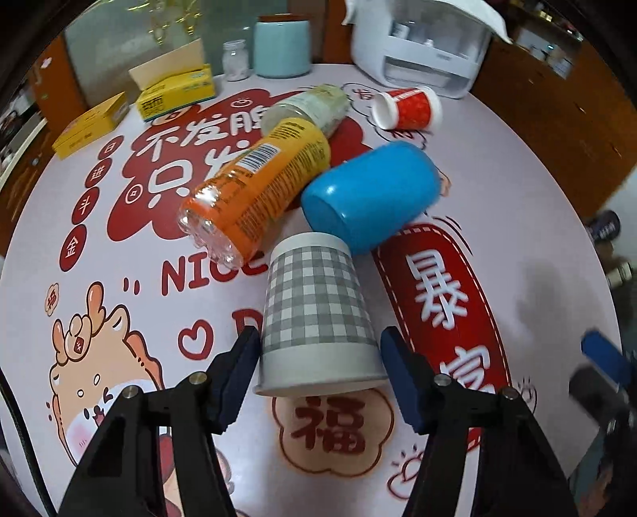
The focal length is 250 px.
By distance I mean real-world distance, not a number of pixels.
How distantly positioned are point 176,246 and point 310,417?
0.570 ft

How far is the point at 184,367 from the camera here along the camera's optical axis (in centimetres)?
14.8

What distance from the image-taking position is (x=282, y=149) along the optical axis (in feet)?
0.533

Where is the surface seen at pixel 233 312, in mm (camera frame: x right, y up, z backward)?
(-61, -31, -169)

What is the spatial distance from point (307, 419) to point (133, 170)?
1.103 feet

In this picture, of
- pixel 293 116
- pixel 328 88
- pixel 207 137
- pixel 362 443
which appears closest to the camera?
pixel 362 443

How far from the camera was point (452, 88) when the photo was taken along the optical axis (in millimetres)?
372

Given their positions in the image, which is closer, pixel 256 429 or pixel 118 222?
pixel 256 429

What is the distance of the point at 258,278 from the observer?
181 millimetres

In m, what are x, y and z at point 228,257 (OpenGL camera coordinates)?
(-0.059, 0.008, -0.156)

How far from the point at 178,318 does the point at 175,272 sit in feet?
0.130

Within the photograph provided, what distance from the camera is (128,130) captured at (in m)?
0.278

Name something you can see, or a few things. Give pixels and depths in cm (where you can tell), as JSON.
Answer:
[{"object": "light-blue canister", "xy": [283, 48]}, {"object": "blue cup", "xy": [370, 199], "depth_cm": 15.5}, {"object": "white organiser", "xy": [422, 44]}, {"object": "orange bottle", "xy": [255, 195], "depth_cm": 14.5}, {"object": "pale green bottle", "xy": [315, 107], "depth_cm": 19.3}, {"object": "red paper cup", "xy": [408, 109], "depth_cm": 24.3}]

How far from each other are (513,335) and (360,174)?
0.205 m

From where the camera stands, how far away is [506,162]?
30.1 cm

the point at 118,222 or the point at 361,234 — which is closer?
the point at 361,234

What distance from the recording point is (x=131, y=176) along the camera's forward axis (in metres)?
0.226

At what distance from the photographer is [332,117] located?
214 mm
